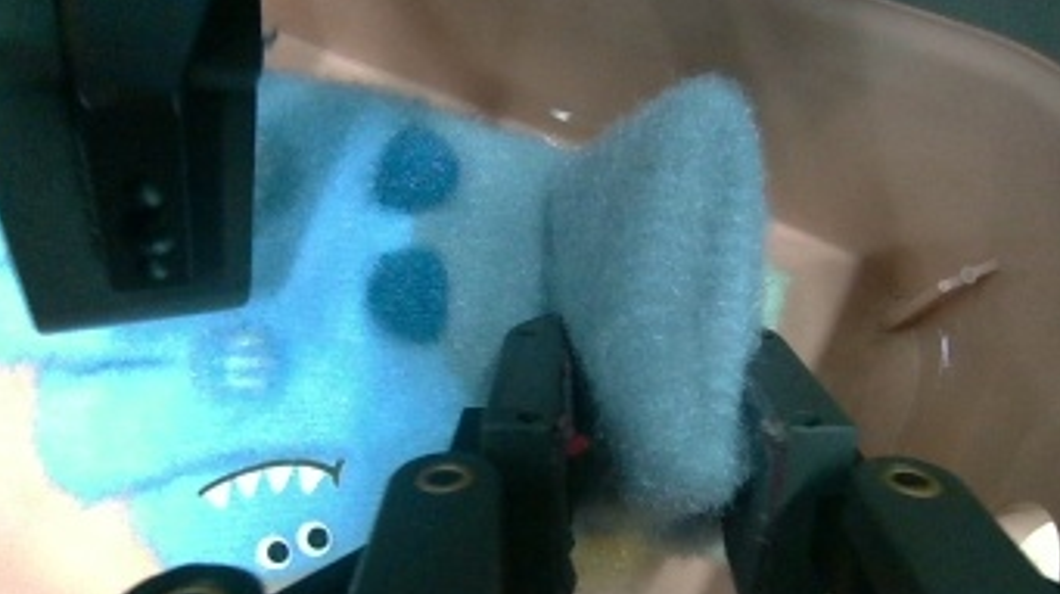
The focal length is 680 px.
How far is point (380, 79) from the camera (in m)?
0.187
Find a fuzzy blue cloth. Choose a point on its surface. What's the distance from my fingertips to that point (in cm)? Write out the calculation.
Where the fingertips would meet: pixel (632, 396), depth: about 11.4 cm
Fuzzy blue cloth: pixel (383, 306), depth: about 9.2 cm
Forward = object depth - fingertip depth = 9.2 - 11.4 = -2.2 cm
Right of the fingertips: about -3.6 cm
Down from the fingertips: about -1.4 cm
Straight-line distance = sqrt(forward^2 + right^2 + down^2) = sqrt((-2.2)^2 + (-3.6)^2 + (-1.4)^2) = 4.4 cm
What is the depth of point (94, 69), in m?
0.057
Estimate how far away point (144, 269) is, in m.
0.071
